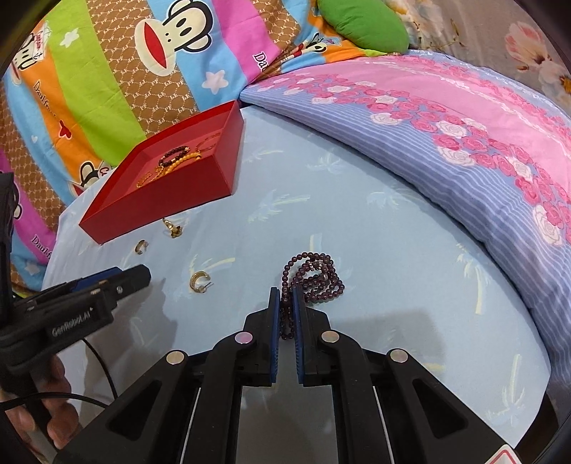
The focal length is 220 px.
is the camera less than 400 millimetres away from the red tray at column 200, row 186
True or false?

true

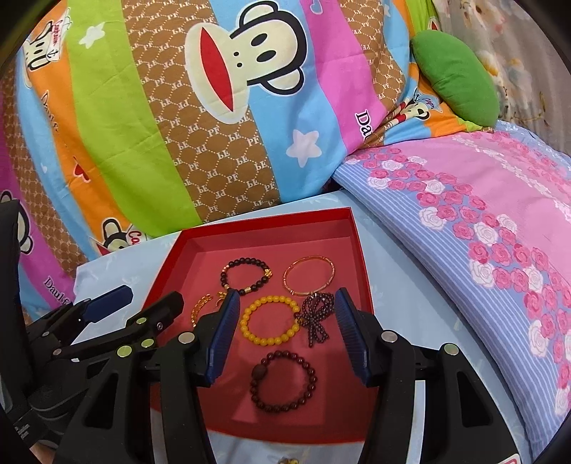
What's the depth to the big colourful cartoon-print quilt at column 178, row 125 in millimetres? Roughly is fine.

Approximately 268 millimetres.

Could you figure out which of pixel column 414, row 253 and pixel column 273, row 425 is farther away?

Pixel column 414, row 253, I'd say.

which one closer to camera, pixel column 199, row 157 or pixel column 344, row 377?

Pixel column 344, row 377, by the look of it.

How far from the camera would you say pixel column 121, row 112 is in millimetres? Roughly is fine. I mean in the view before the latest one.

That's 339 millimetres.

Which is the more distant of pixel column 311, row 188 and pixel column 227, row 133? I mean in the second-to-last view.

Pixel column 227, row 133 is the more distant one.

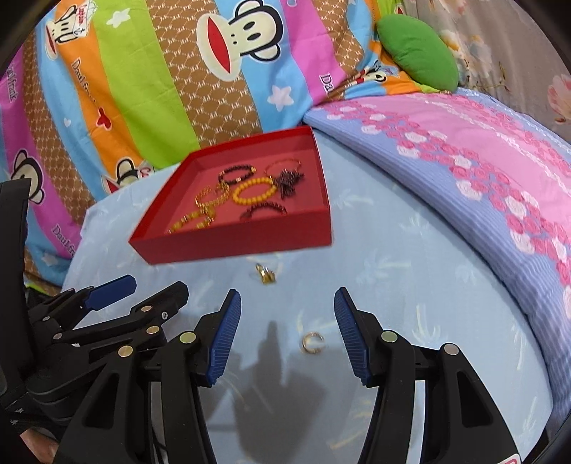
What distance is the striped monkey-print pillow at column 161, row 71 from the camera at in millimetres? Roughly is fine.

Roughly 307 millimetres from the viewpoint.

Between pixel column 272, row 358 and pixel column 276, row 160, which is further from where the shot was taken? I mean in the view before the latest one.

My answer is pixel column 276, row 160.

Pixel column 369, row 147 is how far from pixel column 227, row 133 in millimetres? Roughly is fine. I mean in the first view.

roughly 167 millimetres

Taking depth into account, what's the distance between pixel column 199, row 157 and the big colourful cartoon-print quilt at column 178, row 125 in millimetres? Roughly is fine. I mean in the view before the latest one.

I'd say 64 millimetres.

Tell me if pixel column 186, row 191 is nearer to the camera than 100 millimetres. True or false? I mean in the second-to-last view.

false

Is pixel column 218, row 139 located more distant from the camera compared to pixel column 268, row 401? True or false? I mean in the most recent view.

true

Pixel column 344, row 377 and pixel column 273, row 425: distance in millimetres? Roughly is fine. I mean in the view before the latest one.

I'd say 76 millimetres.

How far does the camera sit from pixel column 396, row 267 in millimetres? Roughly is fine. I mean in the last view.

Approximately 189 millimetres.

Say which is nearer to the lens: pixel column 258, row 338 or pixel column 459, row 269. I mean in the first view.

Pixel column 258, row 338 is closer to the camera.

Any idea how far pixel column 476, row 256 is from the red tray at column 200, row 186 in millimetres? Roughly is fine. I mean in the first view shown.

251 millimetres or so.

